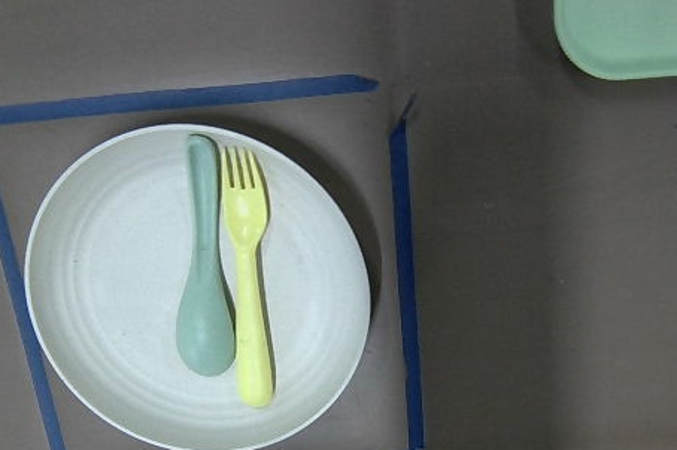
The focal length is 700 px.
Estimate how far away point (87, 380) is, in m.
0.440
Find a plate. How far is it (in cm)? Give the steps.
Position in the image: (111, 234)
Endpoints: (73, 165), (321, 414)
Size in pixels = sqrt((321 - 73)^2 + (414 - 165)^2) = 351 px
Actual size ≈ 20.1 cm
Depth = focal length * actual size / size in pixels = 700 * 20.1 / 351 = 40.1 cm
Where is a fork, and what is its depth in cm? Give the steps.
Position in the image: (243, 184)
Endpoints: (241, 150), (257, 406)
Size in pixels = sqrt((257 - 241)^2 + (406 - 150)^2) = 256 px
Actual size ≈ 15.7 cm
Depth = focal length * actual size / size in pixels = 700 * 15.7 / 256 = 42.9 cm
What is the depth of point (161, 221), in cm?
41.3
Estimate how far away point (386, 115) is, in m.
0.388
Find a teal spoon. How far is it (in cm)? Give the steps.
Position in the image: (203, 321)
Endpoints: (205, 137), (205, 374)
Size in pixels = 374 - 137 = 237 px
Actual size ≈ 14.5 cm
Depth = focal length * actual size / size in pixels = 700 * 14.5 / 237 = 42.8 cm
